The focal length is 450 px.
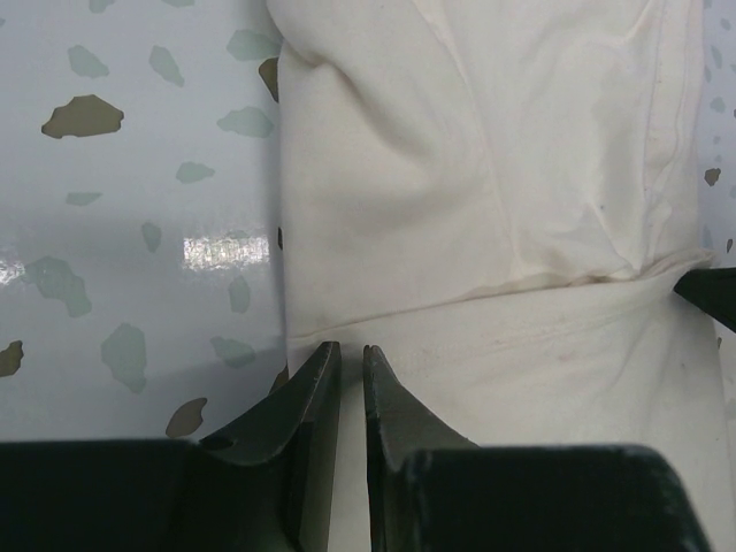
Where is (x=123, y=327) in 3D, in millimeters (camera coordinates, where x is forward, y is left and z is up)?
(127, 72, -14)

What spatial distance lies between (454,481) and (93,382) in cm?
12.5

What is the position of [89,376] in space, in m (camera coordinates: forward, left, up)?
(0.123, 0.080, -0.027)

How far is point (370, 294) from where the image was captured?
16.0 centimetres

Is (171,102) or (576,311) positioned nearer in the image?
(171,102)

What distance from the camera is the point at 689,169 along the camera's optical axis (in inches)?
9.66

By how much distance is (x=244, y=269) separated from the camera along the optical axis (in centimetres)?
14.3

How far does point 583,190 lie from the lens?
8.15 inches

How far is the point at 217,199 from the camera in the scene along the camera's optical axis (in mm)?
138

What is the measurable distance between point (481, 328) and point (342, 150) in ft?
0.288

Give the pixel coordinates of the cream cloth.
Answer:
(460, 173)

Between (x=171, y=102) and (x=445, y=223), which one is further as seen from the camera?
(x=445, y=223)

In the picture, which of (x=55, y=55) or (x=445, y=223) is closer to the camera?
(x=55, y=55)

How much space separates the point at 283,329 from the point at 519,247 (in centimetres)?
10.3

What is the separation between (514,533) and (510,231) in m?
0.166

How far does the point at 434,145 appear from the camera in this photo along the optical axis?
0.157 metres

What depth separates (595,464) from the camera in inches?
1.30

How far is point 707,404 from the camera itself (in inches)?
10.36
